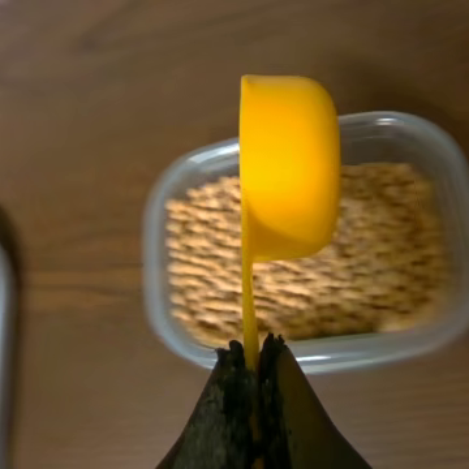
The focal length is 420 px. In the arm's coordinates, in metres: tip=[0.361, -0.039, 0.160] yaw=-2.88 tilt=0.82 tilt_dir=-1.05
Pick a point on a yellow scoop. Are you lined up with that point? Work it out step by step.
Yellow scoop: pixel (289, 132)
Spot straight below the gripper: (319, 388)
Offset right in the image ≈ 0.012 m (measured in the arm's xy plane; from this camera angle, the point appears left of the landing spot)
Offset up in the image ≈ 0.066 m
Image right, in the arm's axes = (cos(yaw), sin(yaw)) = (cos(-2.88), sin(-2.88)) = (-0.966, -0.259)
Image up, in the arm's axes = (-sin(yaw), cos(yaw)) = (0.259, -0.966)
Move = offset right · image right + offset up · image up = 0.012 · (-0.966, -0.259) + 0.066 · (0.259, -0.966) = (0.006, -0.067) m
Target = tip + move = (0.361, -0.039) + (0.006, -0.067) = (0.367, -0.106) m
Distance to move = √(0.006² + (-0.067)²) = 0.067 m
Lined up (within 0.02 m)? 0.067 ≥ 0.02, so no
